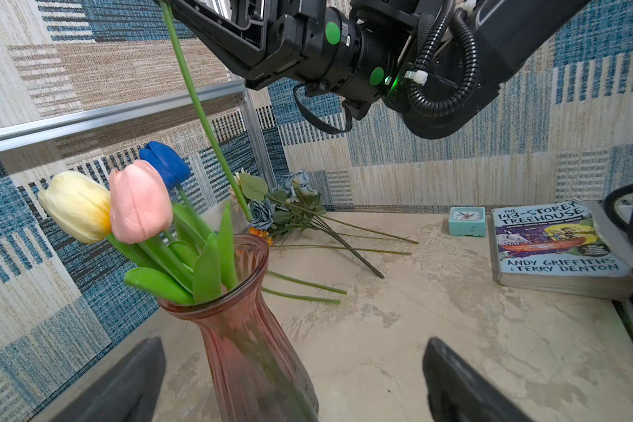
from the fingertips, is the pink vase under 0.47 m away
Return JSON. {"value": true}
